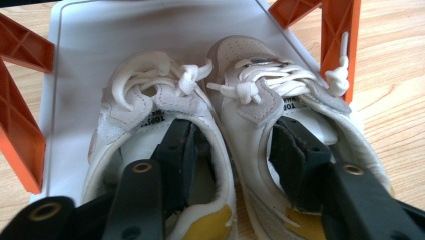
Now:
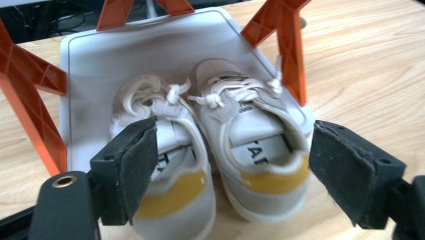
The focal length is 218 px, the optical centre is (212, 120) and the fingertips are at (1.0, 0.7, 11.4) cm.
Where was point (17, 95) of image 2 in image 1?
out of view
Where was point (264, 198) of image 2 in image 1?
out of view
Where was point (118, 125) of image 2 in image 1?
[107, 119]
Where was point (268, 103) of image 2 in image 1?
[325, 103]
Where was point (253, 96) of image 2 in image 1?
[300, 90]
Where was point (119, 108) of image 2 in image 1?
[110, 96]
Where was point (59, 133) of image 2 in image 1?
[36, 121]
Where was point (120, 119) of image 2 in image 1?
[110, 112]
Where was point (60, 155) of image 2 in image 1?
[37, 149]
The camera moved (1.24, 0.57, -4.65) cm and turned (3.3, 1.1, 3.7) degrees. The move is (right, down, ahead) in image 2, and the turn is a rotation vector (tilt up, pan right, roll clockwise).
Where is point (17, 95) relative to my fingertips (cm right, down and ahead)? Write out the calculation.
Match in image 1: out of view, so can't triangulate
Depth by eye ≈ 14.9 cm
Right of the camera ≈ -13.5 cm
Down from the camera ≈ -1.7 cm
Offset = (right, down, depth) - fingertips = (-13.5, -1.7, 14.9) - (1.0, 0.7, 11.4) = (-14.5, -2.4, 3.5) cm
Would closing now pinch that exact spot? no
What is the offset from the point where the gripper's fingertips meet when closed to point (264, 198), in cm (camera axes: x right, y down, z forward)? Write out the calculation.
Match in image 1: out of view, so can't triangulate
Depth by eye ≈ 13.5 cm
Right of the camera = (x - centre x) · depth / focal length = (264 - 212) · 13.5 / 218 = 3.2 cm
Down from the camera = (y - centre y) · depth / focal length = (198 - 120) · 13.5 / 218 = 4.8 cm
Offset = (right, down, depth) - fingertips = (3.2, 4.8, 13.5) - (1.0, 0.7, 11.4) = (2.2, 4.1, 2.1) cm
Would closing now pinch that exact spot? no
